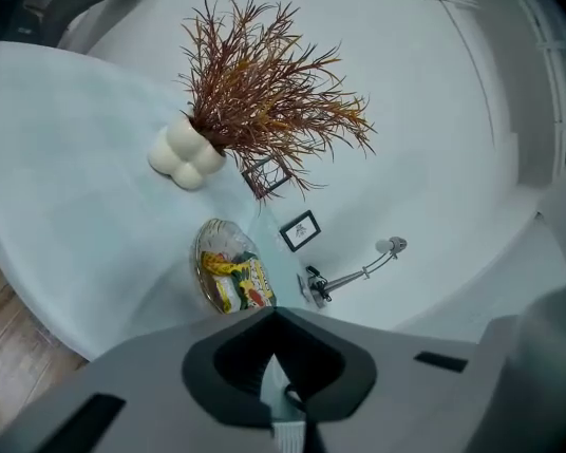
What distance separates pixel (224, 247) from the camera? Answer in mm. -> I'd say 247 millimetres.
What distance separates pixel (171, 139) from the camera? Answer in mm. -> I'd say 153 millimetres.
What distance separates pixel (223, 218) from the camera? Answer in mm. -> I'd say 287 millimetres.
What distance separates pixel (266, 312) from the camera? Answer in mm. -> I'd say 96 millimetres.
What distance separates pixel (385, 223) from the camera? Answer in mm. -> I'd say 698 millimetres.
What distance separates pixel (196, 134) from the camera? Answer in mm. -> I'd say 157 millimetres.
